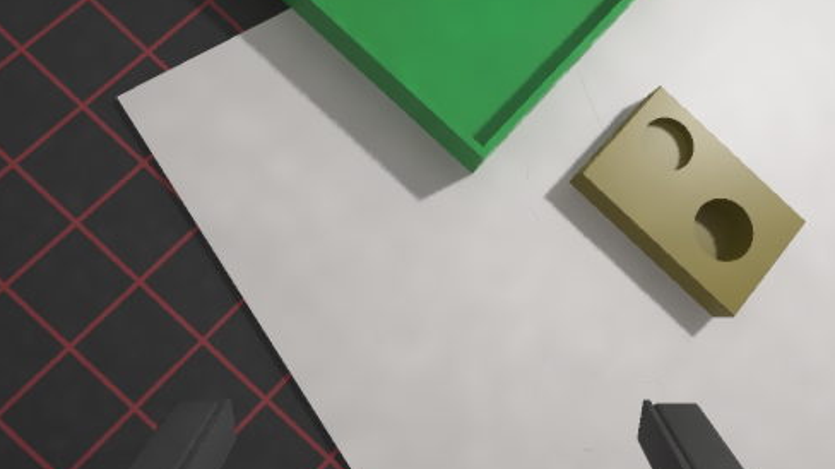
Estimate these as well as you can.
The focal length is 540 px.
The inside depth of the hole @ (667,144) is 4 millimeters.
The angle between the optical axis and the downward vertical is 10°.
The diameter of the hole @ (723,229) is 23 millimeters.
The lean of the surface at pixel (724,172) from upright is 90°.
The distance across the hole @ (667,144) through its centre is 20 millimeters.
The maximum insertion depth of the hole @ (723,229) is 11 millimeters.
